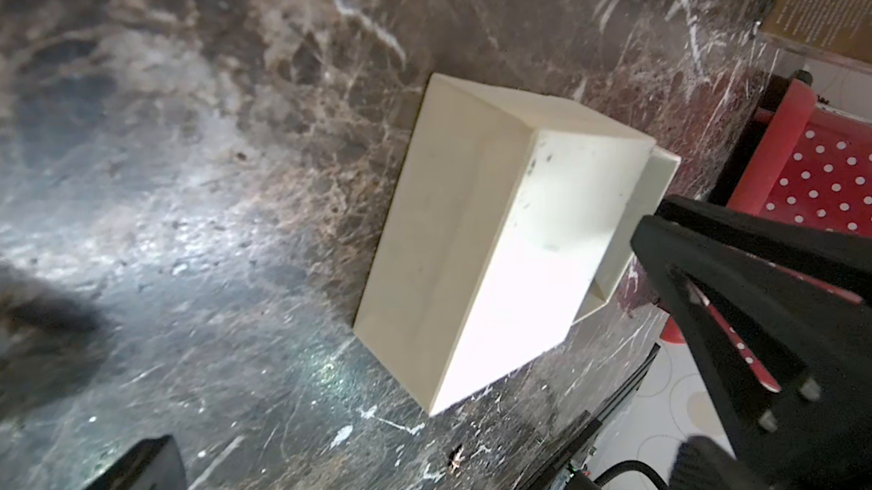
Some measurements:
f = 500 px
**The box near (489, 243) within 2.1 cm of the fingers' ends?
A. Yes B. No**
B. No

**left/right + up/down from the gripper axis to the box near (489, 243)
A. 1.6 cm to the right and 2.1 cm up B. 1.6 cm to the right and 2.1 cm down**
A. 1.6 cm to the right and 2.1 cm up

